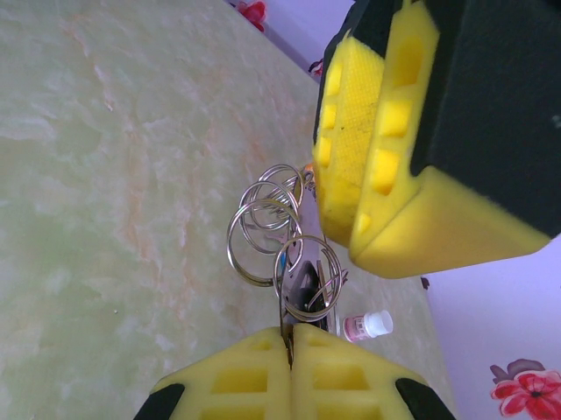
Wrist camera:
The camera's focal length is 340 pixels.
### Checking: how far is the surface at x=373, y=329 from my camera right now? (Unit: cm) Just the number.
37.1

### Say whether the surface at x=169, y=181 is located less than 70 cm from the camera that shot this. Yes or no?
Yes

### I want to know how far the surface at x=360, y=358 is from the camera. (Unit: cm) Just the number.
7.2

